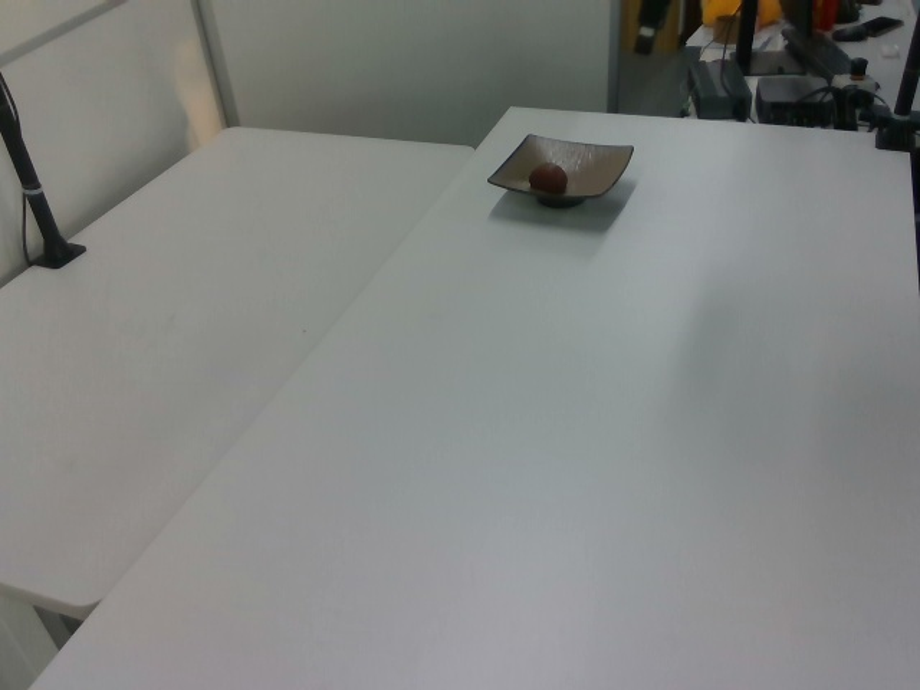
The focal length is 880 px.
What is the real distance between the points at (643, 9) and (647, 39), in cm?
4.5
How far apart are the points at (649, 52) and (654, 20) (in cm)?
5.4
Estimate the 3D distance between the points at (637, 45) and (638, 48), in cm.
0.7
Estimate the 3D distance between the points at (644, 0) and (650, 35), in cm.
4.9
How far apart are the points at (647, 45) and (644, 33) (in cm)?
1.5
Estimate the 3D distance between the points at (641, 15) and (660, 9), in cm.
2.3
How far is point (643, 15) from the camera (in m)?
1.042
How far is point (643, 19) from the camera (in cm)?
104.5
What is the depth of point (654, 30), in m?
1.072
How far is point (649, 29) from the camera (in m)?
1.067
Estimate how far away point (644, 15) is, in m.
1.044
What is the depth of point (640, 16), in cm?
104.3
